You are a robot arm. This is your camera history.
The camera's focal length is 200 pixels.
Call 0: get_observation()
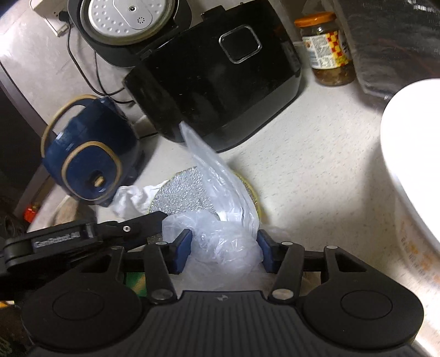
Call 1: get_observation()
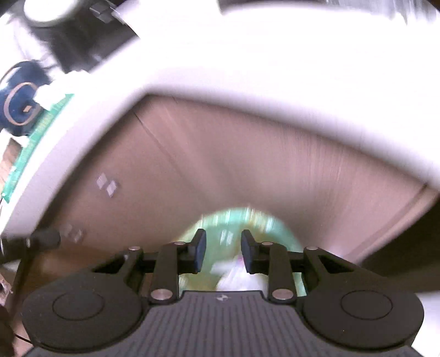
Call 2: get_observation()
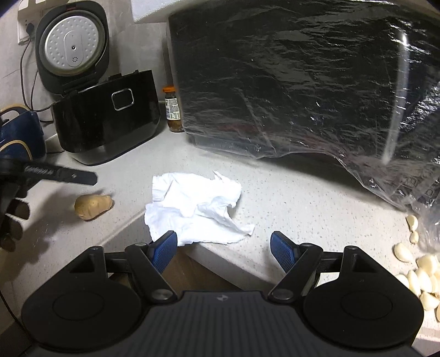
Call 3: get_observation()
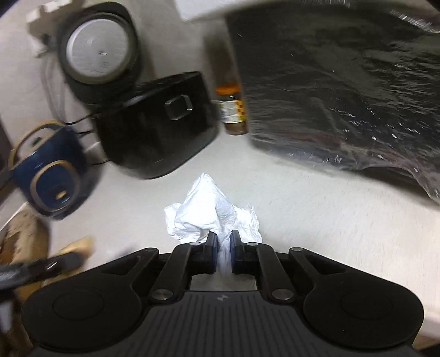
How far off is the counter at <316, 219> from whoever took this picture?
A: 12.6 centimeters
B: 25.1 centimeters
B
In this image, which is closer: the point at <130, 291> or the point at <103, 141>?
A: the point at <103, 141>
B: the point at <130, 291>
B
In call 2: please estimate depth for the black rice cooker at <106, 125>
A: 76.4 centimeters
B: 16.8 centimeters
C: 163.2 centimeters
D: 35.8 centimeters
D
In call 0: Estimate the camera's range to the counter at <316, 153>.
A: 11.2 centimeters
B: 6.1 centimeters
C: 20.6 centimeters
C
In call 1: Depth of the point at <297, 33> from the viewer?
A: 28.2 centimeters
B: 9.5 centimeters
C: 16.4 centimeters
C
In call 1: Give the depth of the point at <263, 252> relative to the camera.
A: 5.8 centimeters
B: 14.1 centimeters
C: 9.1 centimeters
C
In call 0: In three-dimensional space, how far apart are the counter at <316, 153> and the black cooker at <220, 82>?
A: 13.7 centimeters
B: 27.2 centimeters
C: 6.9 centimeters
A
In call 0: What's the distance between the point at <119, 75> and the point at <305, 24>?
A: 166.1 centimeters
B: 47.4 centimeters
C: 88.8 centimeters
B
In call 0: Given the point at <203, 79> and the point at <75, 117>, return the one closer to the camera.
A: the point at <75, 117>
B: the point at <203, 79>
B
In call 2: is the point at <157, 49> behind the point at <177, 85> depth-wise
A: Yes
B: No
A
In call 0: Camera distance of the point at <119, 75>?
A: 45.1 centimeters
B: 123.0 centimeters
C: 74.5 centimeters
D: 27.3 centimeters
A
